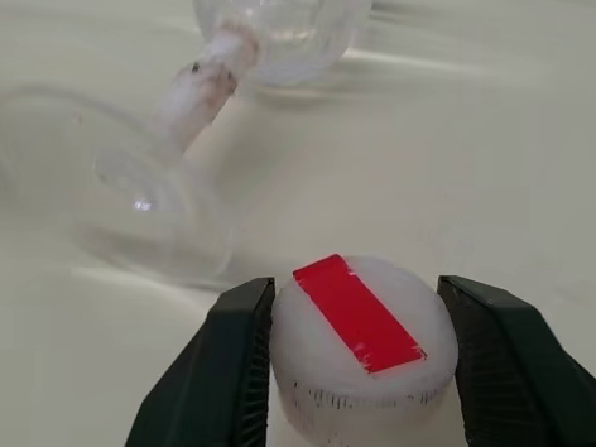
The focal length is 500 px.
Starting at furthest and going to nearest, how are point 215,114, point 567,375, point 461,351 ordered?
point 215,114 > point 461,351 > point 567,375

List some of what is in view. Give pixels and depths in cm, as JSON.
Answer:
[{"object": "white cap", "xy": [360, 365], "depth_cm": 7.9}]

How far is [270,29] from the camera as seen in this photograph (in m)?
0.19

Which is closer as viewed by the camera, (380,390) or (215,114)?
(380,390)

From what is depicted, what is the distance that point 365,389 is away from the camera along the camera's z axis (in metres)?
0.08

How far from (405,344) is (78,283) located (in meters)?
0.12

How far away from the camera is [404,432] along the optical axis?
8.2cm

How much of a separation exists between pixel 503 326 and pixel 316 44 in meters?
0.15

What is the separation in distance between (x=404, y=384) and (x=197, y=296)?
9.4 centimetres

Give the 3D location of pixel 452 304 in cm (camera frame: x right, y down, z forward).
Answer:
(2.9, 1.5, 9.3)

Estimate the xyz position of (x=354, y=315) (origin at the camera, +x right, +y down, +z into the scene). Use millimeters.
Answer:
(10, 16, 86)

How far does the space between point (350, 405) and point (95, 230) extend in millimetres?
125

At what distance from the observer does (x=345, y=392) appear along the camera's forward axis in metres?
0.08

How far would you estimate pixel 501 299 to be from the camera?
0.08 m

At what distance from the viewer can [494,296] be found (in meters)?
0.08

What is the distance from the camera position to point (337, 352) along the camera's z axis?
8.1 centimetres

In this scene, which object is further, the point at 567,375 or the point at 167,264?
the point at 167,264

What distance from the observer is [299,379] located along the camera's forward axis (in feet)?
0.27
